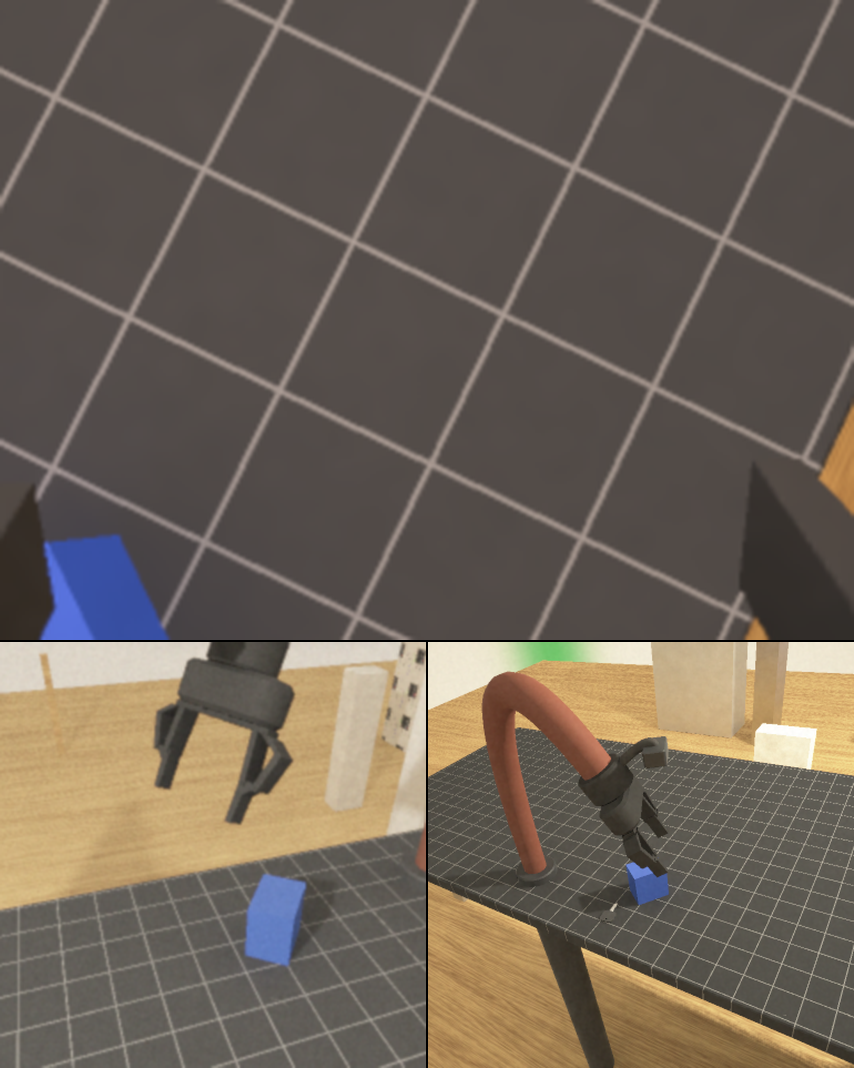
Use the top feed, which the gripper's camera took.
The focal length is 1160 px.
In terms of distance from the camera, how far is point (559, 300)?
337 millimetres

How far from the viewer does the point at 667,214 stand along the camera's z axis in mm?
342

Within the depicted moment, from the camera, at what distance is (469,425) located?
331mm

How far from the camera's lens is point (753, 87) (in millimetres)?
349

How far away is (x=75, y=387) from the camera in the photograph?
328mm

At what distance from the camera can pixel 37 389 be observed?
0.33m

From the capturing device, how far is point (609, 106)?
1.138 feet

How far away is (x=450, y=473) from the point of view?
1.077ft

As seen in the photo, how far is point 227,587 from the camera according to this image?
0.32 metres
